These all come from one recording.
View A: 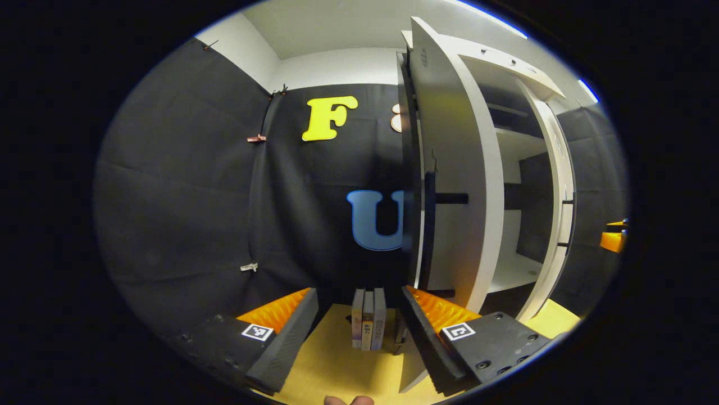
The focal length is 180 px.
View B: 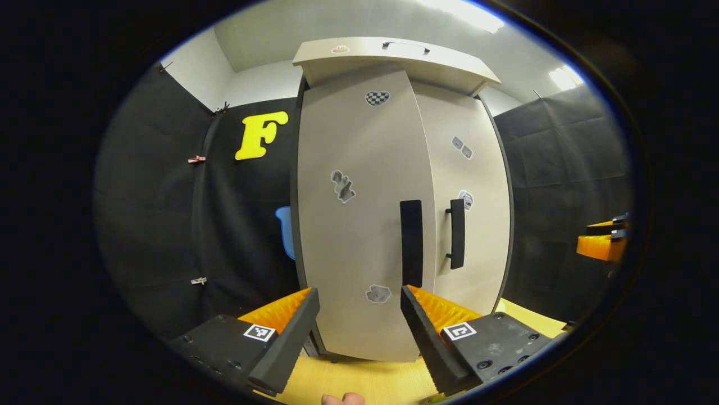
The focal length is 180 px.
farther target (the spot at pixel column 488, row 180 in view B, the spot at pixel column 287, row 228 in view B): The spot at pixel column 287, row 228 in view B
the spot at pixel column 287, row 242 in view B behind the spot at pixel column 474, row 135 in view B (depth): 45.8 centimeters
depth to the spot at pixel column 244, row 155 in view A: 68.5 centimeters
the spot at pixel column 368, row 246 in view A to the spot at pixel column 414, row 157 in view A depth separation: 48.2 centimeters
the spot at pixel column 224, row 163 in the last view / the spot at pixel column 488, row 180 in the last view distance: 108.5 centimeters
